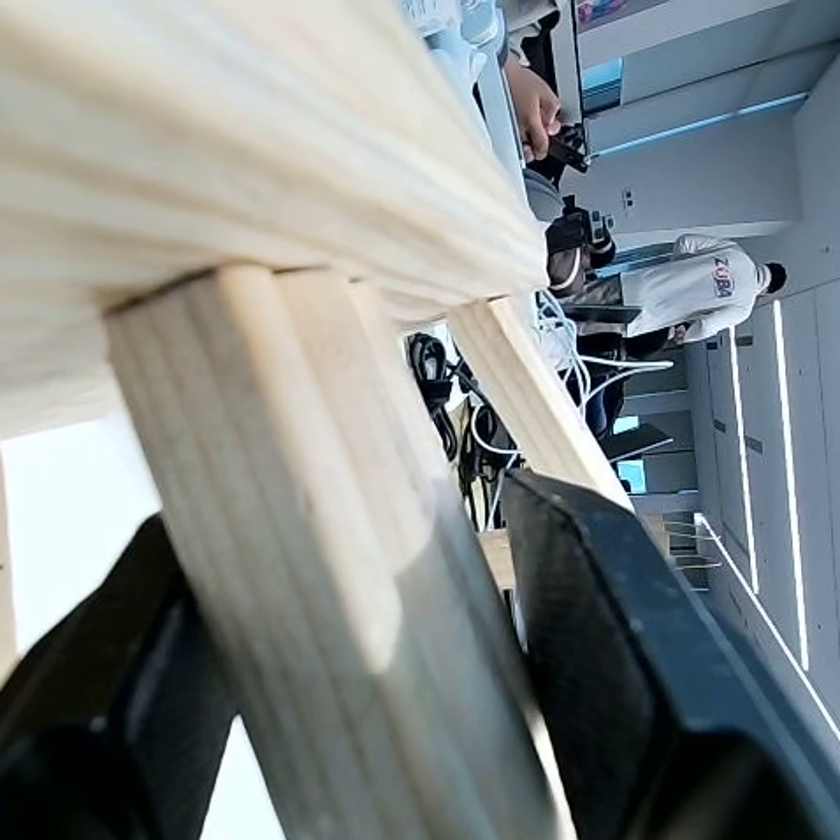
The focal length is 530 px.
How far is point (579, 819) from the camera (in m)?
0.07
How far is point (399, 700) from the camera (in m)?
0.06
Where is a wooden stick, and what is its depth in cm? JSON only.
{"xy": [385, 716], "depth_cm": 5.9}
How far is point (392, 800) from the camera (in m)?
0.06
